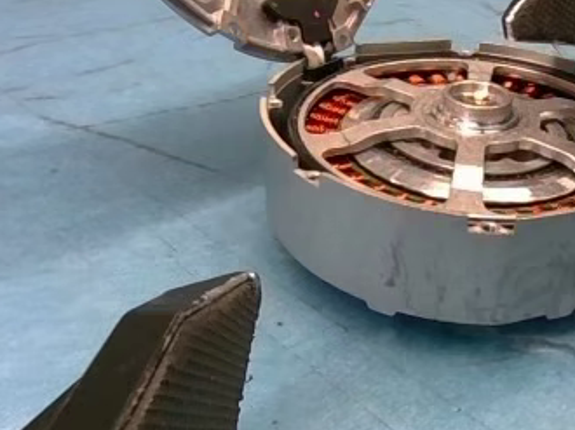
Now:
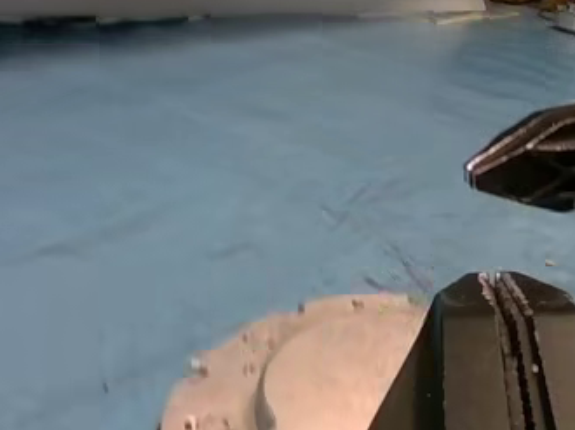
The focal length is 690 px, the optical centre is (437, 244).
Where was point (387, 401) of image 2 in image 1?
on the gripper
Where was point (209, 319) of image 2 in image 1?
hidden
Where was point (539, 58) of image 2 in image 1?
out of view
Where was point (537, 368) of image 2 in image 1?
on the gripper
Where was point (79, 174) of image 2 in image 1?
out of view
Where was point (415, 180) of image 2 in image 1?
out of view
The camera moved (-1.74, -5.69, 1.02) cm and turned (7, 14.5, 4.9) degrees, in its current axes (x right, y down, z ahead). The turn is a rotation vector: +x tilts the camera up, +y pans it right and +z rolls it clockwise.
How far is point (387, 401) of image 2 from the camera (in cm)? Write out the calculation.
Match in image 1: it moves with the camera, so can't triangulate
Depth ≈ 7.2 cm
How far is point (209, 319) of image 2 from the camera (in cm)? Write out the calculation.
Match in image 1: hidden, so can't triangulate
Depth ≈ 23.5 cm
